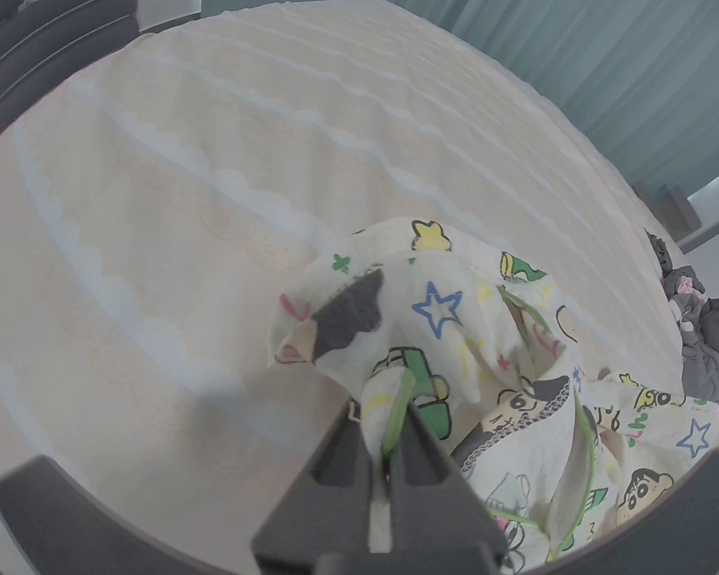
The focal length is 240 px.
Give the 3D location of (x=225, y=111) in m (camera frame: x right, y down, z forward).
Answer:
(-0.094, -0.117, 0.128)

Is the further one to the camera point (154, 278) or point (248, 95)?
point (248, 95)

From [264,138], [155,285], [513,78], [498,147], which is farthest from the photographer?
[513,78]

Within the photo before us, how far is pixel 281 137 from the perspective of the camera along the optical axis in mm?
132

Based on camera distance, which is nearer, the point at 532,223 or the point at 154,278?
the point at 154,278

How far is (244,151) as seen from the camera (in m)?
0.121

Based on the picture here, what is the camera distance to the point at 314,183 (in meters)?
0.125

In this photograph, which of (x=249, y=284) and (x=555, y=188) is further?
(x=555, y=188)

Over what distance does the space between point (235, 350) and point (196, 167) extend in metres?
0.099

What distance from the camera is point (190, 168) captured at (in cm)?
10.8

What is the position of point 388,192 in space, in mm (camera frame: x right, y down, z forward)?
(17, -57, 138)

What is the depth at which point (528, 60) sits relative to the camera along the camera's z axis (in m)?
0.624

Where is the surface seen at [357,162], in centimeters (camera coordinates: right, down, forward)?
(-0.2, -7.8, 14.0)

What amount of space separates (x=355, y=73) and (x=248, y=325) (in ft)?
0.834

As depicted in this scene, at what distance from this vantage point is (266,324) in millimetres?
94

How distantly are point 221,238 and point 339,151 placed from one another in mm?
90

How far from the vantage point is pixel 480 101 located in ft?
0.870

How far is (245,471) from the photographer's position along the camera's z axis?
2.87 inches

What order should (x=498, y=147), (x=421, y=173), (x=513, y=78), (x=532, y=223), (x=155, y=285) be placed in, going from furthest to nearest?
(x=513, y=78) > (x=498, y=147) > (x=532, y=223) > (x=421, y=173) > (x=155, y=285)

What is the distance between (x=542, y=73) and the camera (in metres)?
0.638

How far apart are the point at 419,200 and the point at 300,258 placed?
8.4 centimetres

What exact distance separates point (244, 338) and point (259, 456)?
0.147 ft
